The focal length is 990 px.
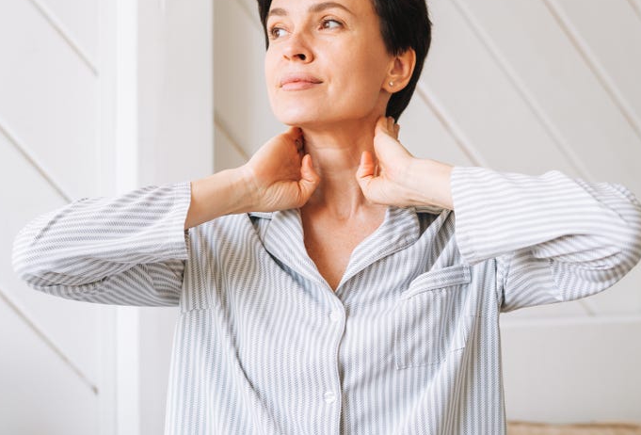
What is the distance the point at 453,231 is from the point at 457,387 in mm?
245

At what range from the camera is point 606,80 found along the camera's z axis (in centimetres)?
273

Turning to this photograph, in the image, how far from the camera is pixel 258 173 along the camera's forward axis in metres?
1.41

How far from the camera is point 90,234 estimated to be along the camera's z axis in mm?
1305

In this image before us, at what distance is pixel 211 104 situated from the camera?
7.02ft

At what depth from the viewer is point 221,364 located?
141 centimetres

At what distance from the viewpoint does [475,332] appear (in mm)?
1429

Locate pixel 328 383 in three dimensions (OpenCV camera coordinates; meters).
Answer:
(0.01, 0.22, 1.34)

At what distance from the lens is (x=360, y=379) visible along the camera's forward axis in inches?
53.2

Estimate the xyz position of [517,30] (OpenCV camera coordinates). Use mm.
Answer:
(524, -498, 2636)

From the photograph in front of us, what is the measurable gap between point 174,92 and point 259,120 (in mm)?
291

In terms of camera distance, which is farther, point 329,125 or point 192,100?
point 192,100

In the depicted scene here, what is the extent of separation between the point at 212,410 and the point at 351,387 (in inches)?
7.9

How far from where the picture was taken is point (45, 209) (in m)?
2.11

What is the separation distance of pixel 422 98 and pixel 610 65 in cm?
59

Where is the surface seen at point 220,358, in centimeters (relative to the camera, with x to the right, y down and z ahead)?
(-14, 20, 141)

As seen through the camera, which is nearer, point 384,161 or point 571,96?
point 384,161

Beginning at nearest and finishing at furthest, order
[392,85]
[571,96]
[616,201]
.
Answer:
[616,201], [392,85], [571,96]

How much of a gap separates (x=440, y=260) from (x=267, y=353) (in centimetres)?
28

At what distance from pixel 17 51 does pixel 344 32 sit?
96cm

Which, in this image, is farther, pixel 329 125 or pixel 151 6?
pixel 151 6

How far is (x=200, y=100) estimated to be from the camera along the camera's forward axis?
212 centimetres

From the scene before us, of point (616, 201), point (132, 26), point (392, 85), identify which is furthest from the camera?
point (132, 26)
